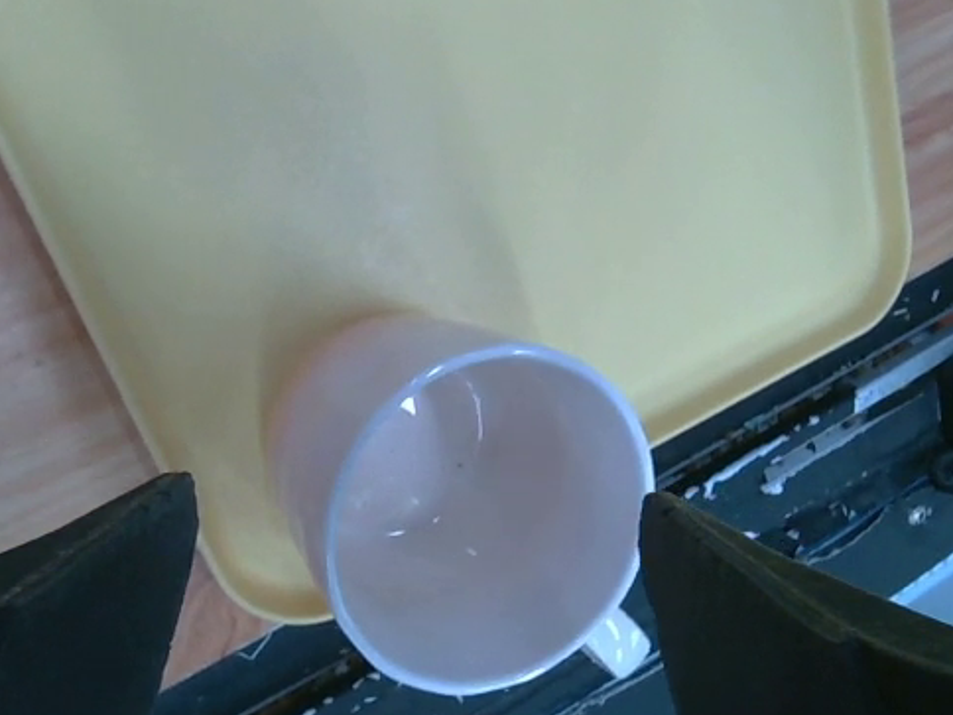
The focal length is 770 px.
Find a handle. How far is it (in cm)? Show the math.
Position in the image: (617, 645)
Opposite edges: (598, 665), (637, 626)
Size in pixels = √((637 - 598)² + (665 - 626)²) = 55 px
Physical size ≈ 1.6 cm
Distance = focal length · physical size / size in pixels = 770 · 1.6 / 55 = 22.4 cm
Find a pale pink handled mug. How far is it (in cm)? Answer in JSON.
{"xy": [465, 475], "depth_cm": 26.8}
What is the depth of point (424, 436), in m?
0.261
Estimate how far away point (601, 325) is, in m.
0.285
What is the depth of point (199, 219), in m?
0.226
